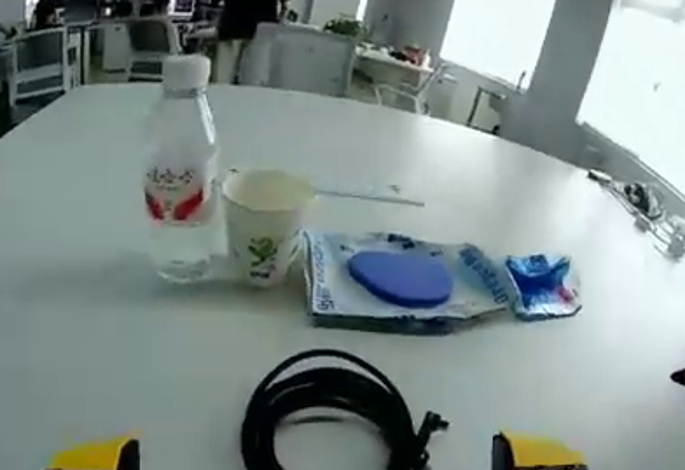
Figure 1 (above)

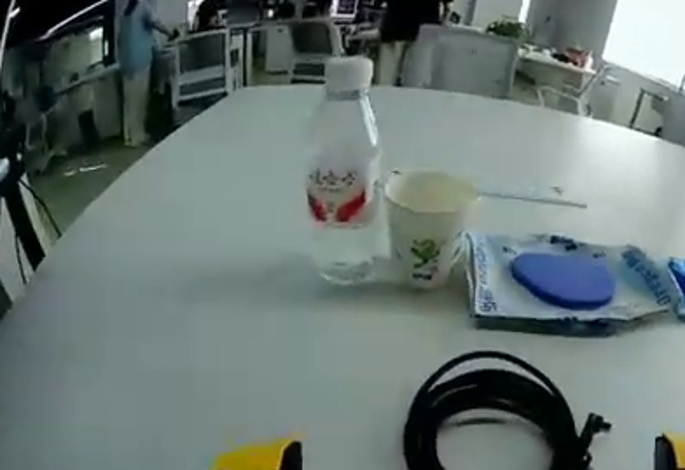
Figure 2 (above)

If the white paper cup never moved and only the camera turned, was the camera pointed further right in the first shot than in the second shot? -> yes
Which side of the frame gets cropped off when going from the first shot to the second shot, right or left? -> right
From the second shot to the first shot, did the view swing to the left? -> no
